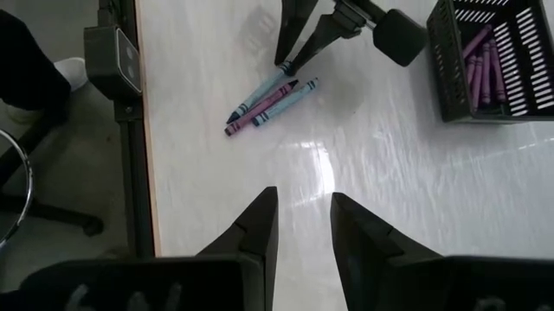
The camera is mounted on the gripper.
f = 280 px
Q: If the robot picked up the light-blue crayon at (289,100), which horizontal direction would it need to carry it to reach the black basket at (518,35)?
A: Right.
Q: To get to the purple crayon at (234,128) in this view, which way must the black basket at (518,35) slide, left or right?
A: Left.
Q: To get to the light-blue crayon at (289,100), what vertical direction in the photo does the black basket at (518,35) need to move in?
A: Down.
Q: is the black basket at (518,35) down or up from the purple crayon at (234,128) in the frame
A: Up.
